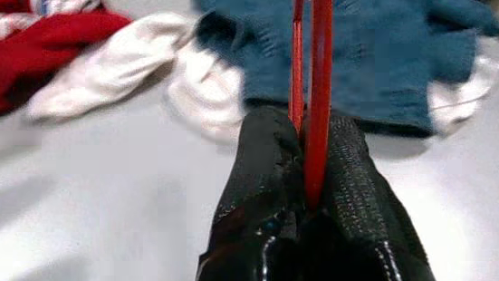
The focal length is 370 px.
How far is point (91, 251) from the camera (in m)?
0.21
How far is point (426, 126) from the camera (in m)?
0.29
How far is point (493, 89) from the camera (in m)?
0.40
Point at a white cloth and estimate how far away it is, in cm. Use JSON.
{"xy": [107, 72], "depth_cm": 32.8}
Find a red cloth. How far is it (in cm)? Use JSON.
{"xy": [21, 61], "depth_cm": 29.7}
